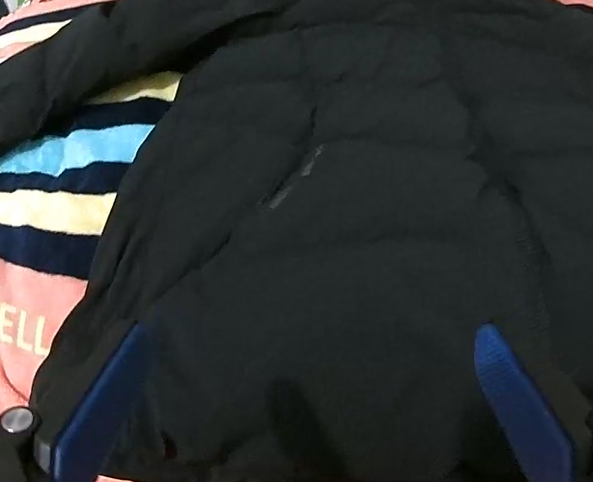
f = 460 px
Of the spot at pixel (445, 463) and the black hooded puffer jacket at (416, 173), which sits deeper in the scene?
Probably the black hooded puffer jacket at (416, 173).
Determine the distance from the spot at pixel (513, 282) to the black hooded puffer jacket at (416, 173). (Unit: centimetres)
Around 9.3 cm, point to point.
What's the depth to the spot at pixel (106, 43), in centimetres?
Approximately 38.2 cm.
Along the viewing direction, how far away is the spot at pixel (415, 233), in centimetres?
I'd estimate 23.7 cm.
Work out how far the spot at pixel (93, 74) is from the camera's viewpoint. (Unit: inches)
It's 15.1 in away.
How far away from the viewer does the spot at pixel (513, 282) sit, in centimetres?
I'd say 21.4 cm.
